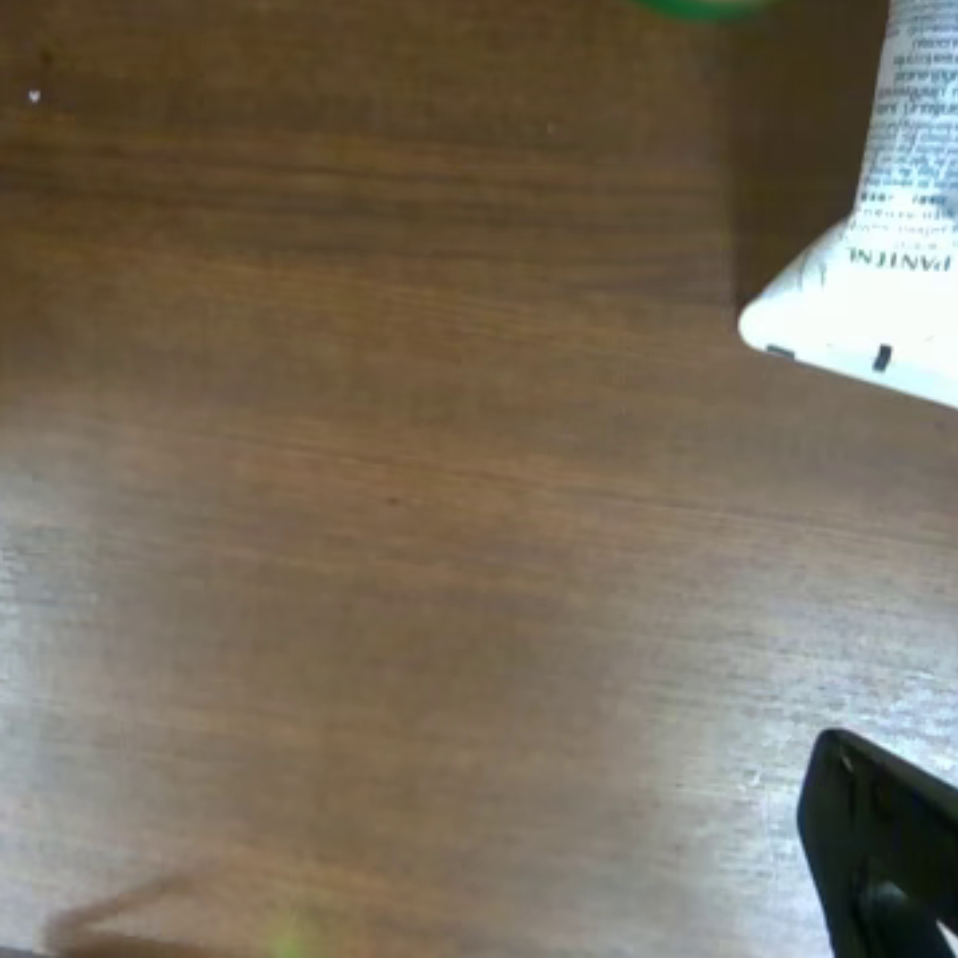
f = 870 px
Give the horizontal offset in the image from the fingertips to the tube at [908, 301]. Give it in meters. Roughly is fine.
Right by 0.13m
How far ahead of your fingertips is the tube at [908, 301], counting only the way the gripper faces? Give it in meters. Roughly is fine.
Approx. 0.13m
